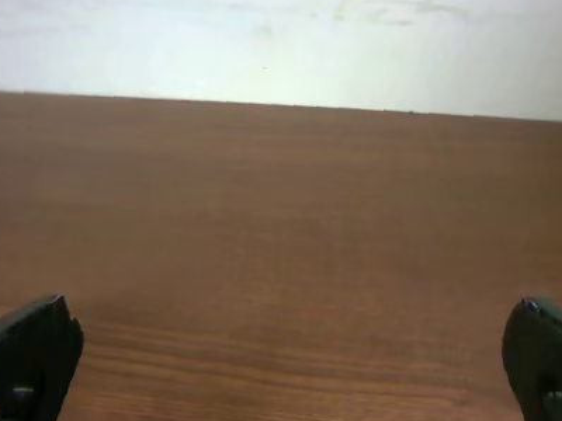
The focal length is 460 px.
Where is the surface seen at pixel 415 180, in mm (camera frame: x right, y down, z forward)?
(138, -31, 464)

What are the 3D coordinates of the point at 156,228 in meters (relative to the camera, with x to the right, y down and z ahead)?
(-0.107, 0.015, 0.396)

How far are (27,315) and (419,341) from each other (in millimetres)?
266

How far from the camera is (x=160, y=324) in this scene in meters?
0.31

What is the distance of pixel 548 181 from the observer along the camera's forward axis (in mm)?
465

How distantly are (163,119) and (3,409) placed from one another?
0.53 meters

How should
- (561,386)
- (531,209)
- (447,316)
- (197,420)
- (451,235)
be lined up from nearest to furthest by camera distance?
(561,386) → (197,420) → (447,316) → (451,235) → (531,209)

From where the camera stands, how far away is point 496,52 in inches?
21.48

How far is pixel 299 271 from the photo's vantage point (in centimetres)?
35.5

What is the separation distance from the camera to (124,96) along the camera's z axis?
628 mm

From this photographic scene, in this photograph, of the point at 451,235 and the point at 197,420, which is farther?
the point at 451,235

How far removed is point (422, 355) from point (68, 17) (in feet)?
1.86

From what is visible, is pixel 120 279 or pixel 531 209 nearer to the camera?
pixel 120 279

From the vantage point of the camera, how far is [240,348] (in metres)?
0.30

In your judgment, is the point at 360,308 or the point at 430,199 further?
the point at 430,199

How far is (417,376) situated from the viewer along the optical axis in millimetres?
281

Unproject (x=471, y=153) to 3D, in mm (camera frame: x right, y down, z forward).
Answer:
(216, -65, 510)

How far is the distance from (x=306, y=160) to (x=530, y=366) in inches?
16.34

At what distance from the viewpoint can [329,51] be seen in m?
0.56

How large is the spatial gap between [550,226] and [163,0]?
1.613 ft

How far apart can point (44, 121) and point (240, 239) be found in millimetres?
342

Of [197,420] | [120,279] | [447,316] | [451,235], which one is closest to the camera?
[197,420]

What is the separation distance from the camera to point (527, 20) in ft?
1.71
